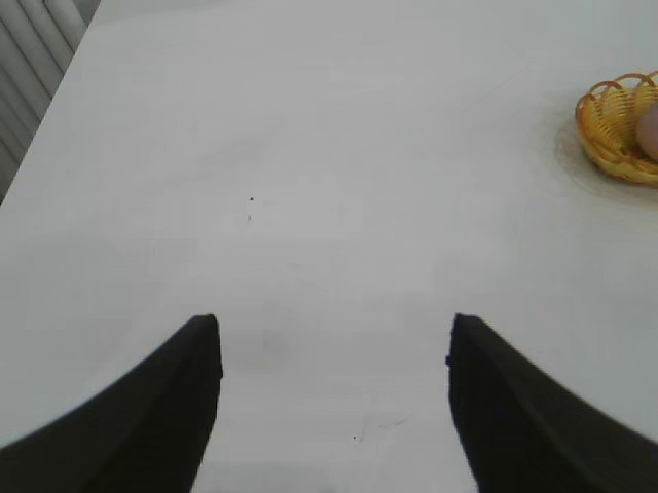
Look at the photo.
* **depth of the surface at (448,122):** 18.9 inches
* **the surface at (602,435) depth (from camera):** 2.9 inches
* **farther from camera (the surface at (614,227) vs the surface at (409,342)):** the surface at (614,227)
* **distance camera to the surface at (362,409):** 13.0 inches
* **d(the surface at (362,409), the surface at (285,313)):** 3.3 inches
